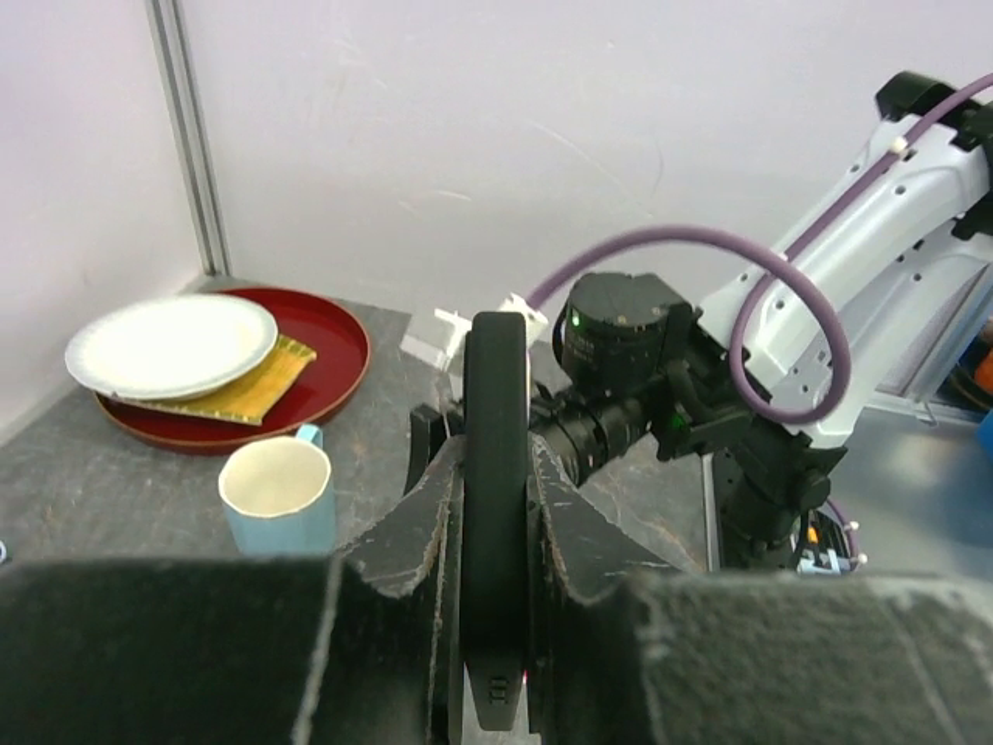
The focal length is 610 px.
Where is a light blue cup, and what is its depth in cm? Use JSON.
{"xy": [273, 485], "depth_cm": 48.1}
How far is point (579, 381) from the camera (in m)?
0.355
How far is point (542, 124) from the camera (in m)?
0.722
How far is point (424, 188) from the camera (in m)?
0.797
